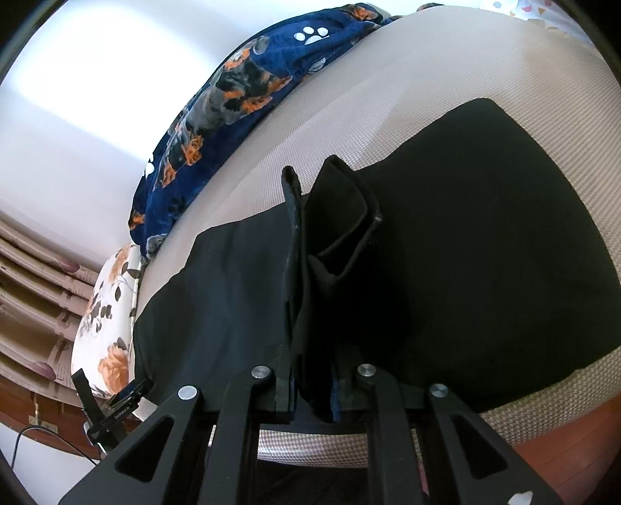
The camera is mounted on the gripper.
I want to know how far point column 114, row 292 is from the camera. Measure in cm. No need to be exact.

About 61 cm.

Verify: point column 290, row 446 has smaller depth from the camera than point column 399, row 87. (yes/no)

Yes.

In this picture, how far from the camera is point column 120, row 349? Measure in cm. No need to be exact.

About 53 cm.

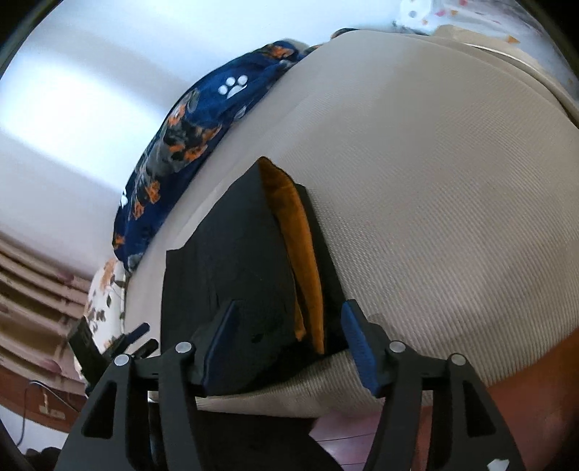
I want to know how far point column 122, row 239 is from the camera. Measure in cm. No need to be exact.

About 69 cm.

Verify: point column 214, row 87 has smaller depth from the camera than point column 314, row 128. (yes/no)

No.

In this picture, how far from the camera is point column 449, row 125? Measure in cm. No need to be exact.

About 14 cm.

